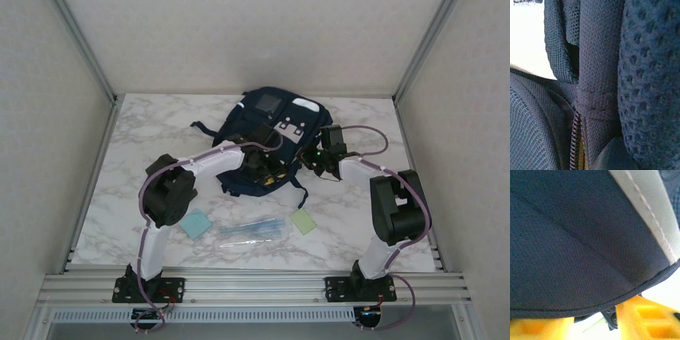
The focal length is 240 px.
what depth is the surface at 658,78 at
(1) 0.6 cm
(2) 5.9 cm
(3) 2.7 cm
(4) 1.3 cm
(2)
what depth is the surface at 517,81 at
(1) 6.6 cm
(2) 27.9 cm
(3) 13.5 cm
(4) 57.5 cm
(3)
what depth is the surface at 641,147 at
(1) 6.7 cm
(2) 12.2 cm
(1)
what depth is the surface at 557,160 at
(1) 11.6 cm
(2) 16.7 cm
(3) 24.1 cm
(1)
what depth is the surface at 643,101 at
(1) 6.2 cm
(2) 12.6 cm
(3) 3.1 cm
(1)
